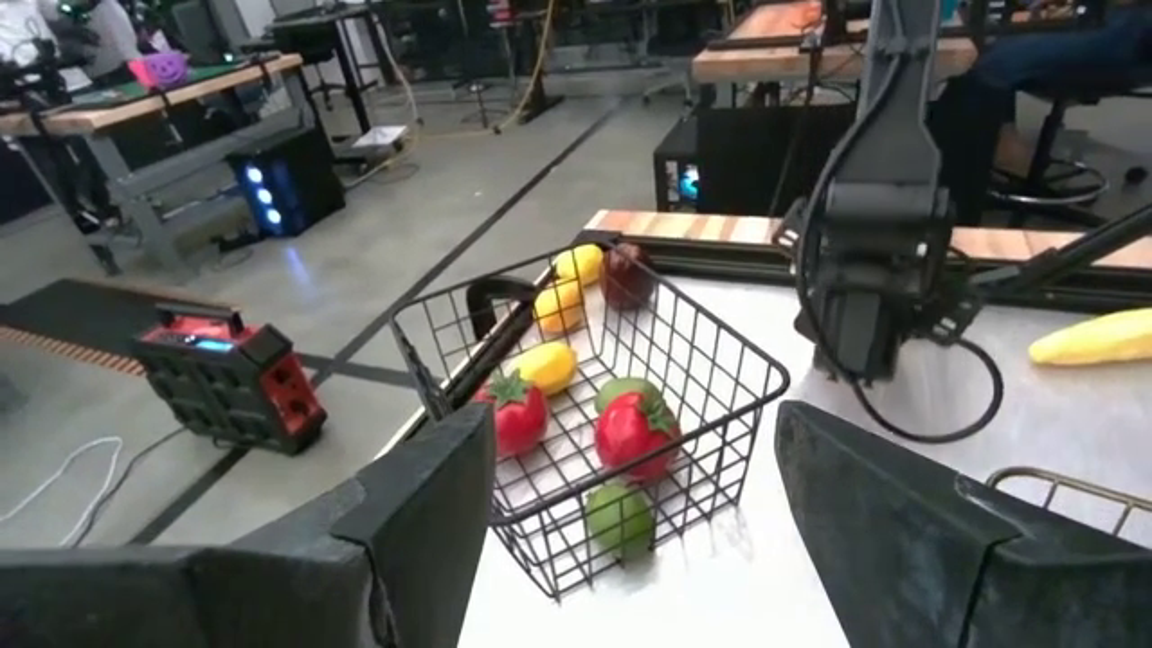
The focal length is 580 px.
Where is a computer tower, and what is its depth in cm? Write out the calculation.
Location: (285, 173)
Edge pixels: (272, 139), (310, 226)
Size in pixels = √((310 − 272)² + (226 − 139)²) = 95 px
Actual size ≈ 51.2 cm
Depth = focal length × actual size ÷ size in pixels = 580 × 51.2 ÷ 95 = 312.6 cm
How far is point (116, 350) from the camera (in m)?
2.546
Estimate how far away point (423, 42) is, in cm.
534.7
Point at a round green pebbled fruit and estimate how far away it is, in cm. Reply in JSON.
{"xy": [621, 521], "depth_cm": 39.1}
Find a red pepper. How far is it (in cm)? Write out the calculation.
Location: (510, 393)
Edge pixels: (501, 375), (530, 449)
Size in pixels = √((530 − 501)² + (449 − 375)²) = 79 px
Actual size ≈ 6.8 cm
Depth = focal length × actual size ÷ size in pixels = 580 × 6.8 ÷ 79 = 49.9 cm
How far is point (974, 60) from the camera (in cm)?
169.3
